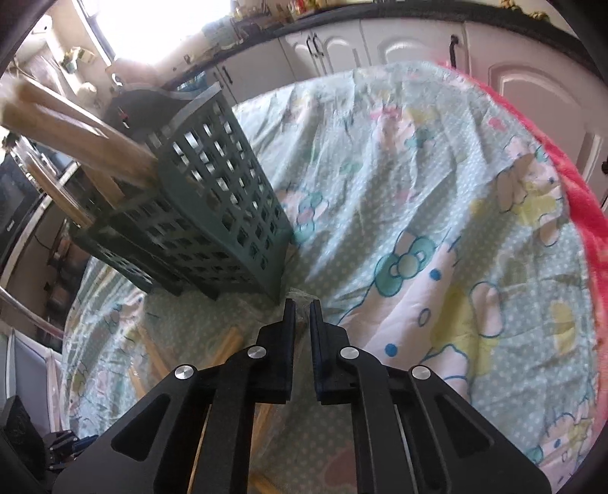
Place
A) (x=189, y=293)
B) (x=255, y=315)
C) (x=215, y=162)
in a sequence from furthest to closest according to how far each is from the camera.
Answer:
(x=189, y=293), (x=255, y=315), (x=215, y=162)

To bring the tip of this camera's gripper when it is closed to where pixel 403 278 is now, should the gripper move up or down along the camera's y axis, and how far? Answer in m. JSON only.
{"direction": "up", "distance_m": 0.019}

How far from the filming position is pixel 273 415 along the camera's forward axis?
0.364 feet

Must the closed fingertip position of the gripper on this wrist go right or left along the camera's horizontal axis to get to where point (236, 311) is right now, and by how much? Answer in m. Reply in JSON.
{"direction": "left", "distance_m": 0.048}

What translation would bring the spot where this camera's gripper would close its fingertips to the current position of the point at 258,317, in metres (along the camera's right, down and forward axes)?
(-0.031, 0.009, 0.023)

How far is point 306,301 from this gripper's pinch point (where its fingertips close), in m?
0.017

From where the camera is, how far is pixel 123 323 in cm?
19.9

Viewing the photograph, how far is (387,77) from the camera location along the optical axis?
312 mm

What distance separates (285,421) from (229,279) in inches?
3.82

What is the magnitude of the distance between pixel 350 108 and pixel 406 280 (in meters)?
0.254

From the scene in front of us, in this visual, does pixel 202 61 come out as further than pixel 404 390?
Yes

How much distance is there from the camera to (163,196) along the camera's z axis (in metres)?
0.077

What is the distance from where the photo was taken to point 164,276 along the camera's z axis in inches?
6.79

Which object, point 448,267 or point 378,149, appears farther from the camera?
point 378,149

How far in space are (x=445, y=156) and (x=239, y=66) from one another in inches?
55.41

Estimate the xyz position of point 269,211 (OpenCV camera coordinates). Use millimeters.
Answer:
(-22, -26, 155)

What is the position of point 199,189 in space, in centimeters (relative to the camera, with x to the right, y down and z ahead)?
(-4.5, -2.6, 9.2)

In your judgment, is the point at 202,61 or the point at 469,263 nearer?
the point at 469,263

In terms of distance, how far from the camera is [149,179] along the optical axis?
0.070 meters

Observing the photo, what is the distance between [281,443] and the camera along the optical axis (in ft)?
0.326

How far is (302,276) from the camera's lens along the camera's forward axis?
0.518ft

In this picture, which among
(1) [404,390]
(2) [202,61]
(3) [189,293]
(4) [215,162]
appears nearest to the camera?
(1) [404,390]

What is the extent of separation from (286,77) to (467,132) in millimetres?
1427

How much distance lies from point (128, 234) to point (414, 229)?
0.594ft

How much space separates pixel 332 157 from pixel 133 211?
0.187 metres

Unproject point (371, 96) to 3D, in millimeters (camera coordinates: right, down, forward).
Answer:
(101, -224, 278)

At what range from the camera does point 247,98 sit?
1205 mm
